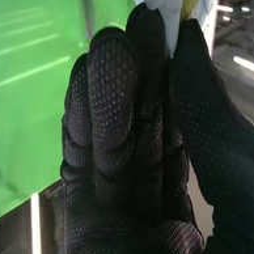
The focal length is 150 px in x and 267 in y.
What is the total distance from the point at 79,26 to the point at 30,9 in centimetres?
29.3

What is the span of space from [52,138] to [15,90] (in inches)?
12.02

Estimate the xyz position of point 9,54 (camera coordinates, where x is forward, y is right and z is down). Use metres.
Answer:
(0.883, -0.704, -0.246)

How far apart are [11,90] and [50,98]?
0.740ft

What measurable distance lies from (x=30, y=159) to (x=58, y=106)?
0.962ft

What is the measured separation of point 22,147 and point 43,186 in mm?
244

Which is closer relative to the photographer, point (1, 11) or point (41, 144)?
point (1, 11)

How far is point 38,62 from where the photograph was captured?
0.974m

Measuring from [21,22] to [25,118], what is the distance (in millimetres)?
352

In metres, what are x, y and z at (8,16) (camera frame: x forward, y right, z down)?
(0.839, -0.678, -0.356)

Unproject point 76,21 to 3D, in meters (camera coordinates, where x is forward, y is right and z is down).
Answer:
(1.035, -0.356, -0.419)

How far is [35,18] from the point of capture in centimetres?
91.0

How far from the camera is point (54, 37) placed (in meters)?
0.988

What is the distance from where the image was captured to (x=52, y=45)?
994 mm

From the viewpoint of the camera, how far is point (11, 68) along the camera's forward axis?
903 mm

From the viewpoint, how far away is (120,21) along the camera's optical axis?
1.182 m

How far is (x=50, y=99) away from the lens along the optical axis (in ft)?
3.512

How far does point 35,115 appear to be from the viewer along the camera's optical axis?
104.4 centimetres

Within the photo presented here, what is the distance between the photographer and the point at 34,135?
1069 mm

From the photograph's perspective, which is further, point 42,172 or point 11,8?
point 42,172

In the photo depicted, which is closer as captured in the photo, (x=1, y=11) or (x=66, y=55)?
(x=1, y=11)
